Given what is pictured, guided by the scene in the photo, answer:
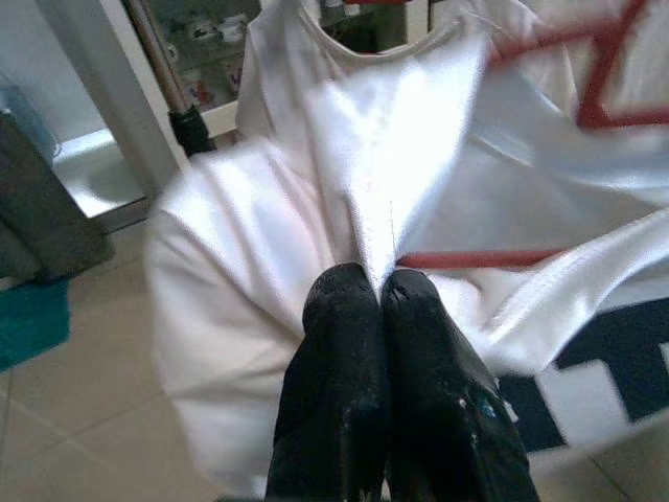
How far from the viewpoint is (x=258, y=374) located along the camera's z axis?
0.428 feet

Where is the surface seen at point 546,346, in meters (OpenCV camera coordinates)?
(0.051, 0.023, 0.103)

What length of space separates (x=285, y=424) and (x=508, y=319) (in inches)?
2.54

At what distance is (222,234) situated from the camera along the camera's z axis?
13.4 centimetres

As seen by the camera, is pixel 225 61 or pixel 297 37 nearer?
pixel 297 37

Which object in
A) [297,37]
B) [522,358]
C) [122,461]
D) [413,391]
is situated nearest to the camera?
[413,391]

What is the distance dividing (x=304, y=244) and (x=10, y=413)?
1175 mm

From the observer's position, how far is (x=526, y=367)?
101 millimetres

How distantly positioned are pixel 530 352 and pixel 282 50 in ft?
1.504

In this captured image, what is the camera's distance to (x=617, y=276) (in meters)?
0.107

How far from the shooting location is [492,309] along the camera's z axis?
4.15 inches

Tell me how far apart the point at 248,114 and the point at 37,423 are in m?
0.891

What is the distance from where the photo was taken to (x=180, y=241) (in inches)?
5.31

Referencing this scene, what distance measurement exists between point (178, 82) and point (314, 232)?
1.036 ft

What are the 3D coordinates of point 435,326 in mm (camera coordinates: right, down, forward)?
(16, 12, 69)

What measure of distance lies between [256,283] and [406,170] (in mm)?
55

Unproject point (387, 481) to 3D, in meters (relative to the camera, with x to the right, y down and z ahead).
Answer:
(0.008, 0.038, 0.070)

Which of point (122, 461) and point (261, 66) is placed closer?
point (261, 66)

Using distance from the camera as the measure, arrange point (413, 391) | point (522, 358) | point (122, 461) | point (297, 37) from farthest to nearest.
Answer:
point (122, 461), point (297, 37), point (522, 358), point (413, 391)

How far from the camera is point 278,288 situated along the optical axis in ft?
0.405

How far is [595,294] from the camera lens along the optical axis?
0.349ft

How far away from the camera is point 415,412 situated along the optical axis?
0.199 feet

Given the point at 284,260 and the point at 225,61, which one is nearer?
the point at 284,260
